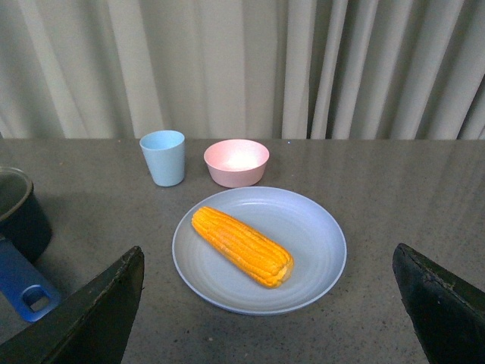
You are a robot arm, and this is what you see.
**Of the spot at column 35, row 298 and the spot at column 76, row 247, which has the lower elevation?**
The spot at column 76, row 247.

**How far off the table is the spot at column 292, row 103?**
3.9 inches.

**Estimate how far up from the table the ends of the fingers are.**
9.2 inches.

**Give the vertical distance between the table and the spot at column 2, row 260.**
3.5 inches.

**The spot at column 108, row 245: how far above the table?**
0.0 inches.

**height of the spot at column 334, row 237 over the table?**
0.9 inches.

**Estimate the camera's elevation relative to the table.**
12.1 inches.

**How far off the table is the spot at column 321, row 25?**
9.9 inches.

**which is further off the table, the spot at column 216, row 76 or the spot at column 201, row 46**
The spot at column 201, row 46.

